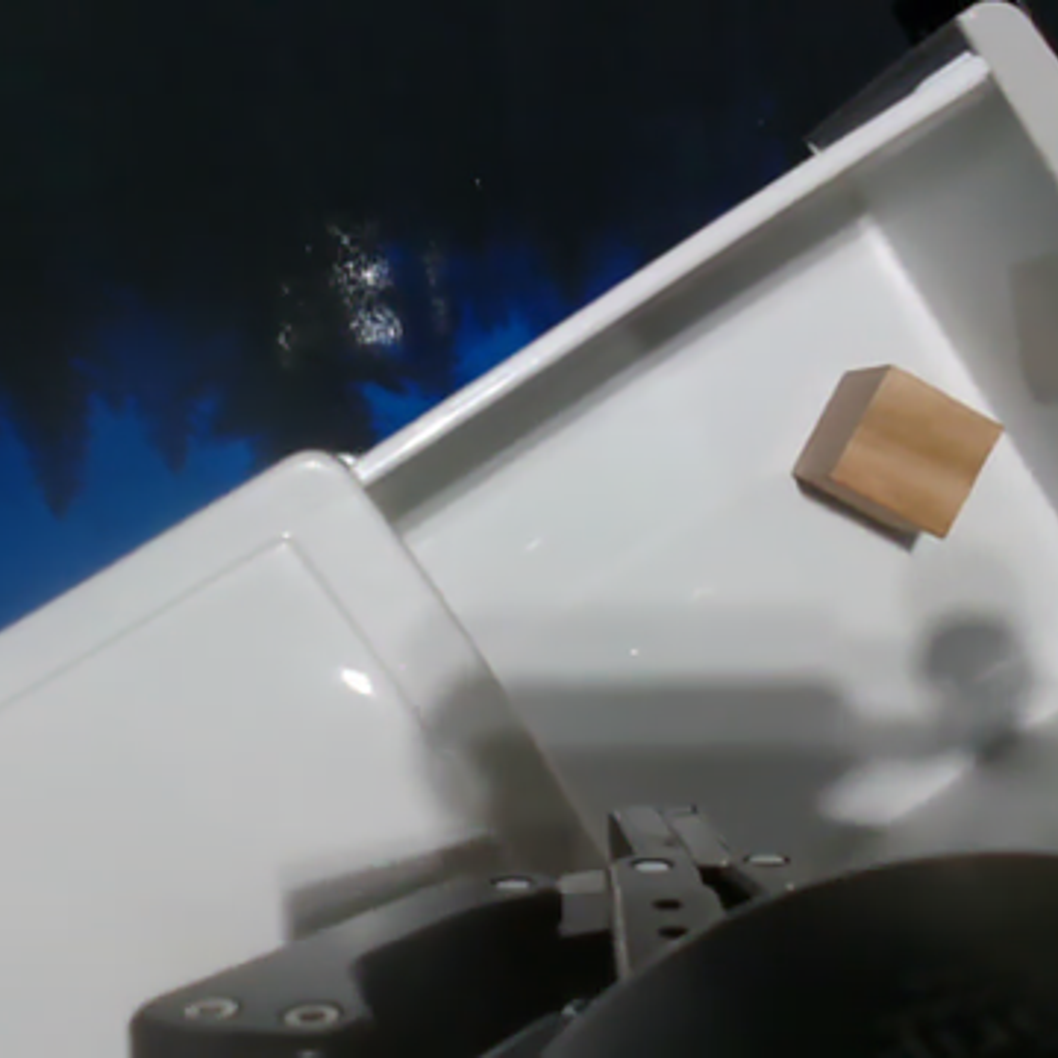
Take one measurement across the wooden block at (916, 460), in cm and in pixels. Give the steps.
Actual size ≈ 3.8 cm
Opposite edges: (823, 410), (970, 490)
Size in pixels = √((970 − 823)² + (490 − 410)²) = 167 px
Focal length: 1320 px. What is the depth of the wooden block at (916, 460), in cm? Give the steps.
Distance = focal length × actual size / size in pixels = 1320 × 3.8 / 167 = 30.0 cm
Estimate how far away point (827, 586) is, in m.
0.331
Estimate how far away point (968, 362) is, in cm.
32.7
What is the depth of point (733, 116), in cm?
42.4
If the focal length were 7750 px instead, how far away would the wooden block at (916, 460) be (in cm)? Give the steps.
Distance = focal length × actual size / size in pixels = 7750 × 3.8 / 167 = 176.3 cm
